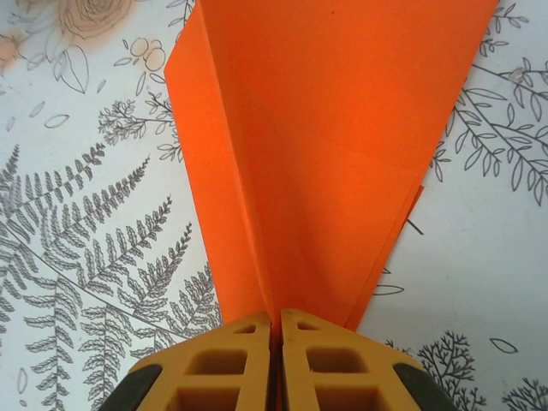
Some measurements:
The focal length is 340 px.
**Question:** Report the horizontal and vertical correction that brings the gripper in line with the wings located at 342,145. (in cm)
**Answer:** Move 1.9 cm to the right and 4.4 cm up to align with the wings located at 342,145.

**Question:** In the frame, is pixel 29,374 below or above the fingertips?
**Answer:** In the frame, pixel 29,374 is below the fingertips.

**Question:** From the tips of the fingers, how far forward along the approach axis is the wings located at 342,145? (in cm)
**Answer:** Looks like 2.7 cm.

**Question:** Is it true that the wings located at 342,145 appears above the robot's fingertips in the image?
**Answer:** Yes.

